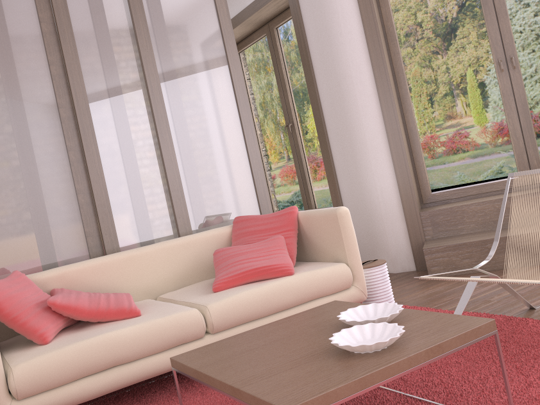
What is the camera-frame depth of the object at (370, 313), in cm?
215.4
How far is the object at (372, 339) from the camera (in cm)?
188.6
